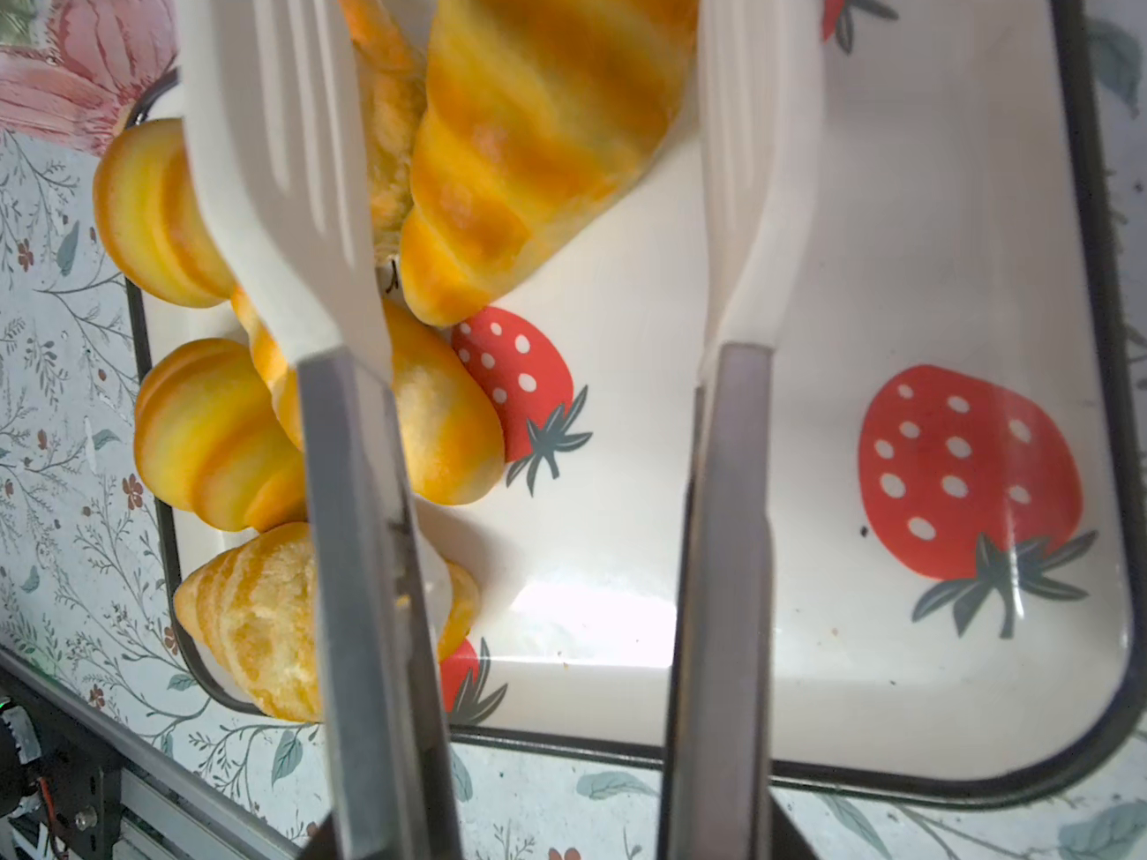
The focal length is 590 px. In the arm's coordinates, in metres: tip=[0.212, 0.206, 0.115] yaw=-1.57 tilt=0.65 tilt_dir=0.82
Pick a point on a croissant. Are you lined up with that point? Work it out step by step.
Croissant: at (567, 0)
Spot straight below the gripper: (710, 596)
Offset right in the picture ≈ -0.023 m
Offset up in the picture ≈ 0.147 m
Picture right, in the arm's axes = (cos(yaw), sin(yaw)) = (cos(-1.57), sin(-1.57)) = (0.001, -1.000)
Picture up, in the arm's axes = (-sin(yaw), cos(yaw)) = (1.000, 0.001)
Move = offset right · picture right + offset up · picture up = -0.023 · (0.001, -1.000) + 0.147 · (1.000, 0.001) = (0.147, 0.023) m
New position = tip + move = (0.212, 0.206) + (0.147, 0.023) = (0.359, 0.229) m
Distance to move = √(0.147² + 0.023²) = 0.149 m
Lined up (within 0.02 m)? 0.149 ≥ 0.02, so no
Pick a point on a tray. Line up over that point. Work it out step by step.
Tray: at (955, 702)
Spot straight below the gripper: (710, 596)
Offset right in the picture ≈ 0.063 m
Offset up in the picture ≈ -0.015 m
Picture right, in the arm's axes = (cos(yaw), sin(yaw)) = (cos(-1.57), sin(-1.57)) = (0.001, -1.000)
Picture up, in the arm's axes = (-sin(yaw), cos(yaw)) = (1.000, 0.001)
Move = offset right · picture right + offset up · picture up = 0.063 · (0.001, -1.000) + (-0.015) · (1.000, 0.001) = (-0.015, -0.063) m
New position = tip + move = (0.212, 0.206) + (-0.015, -0.063) = (0.197, 0.143) m
Distance to move = √((-0.015)² + (-0.063)²) = 0.065 m
Lined up before moving (within 0.02 m)? 0.065 ≥ 0.02, so no
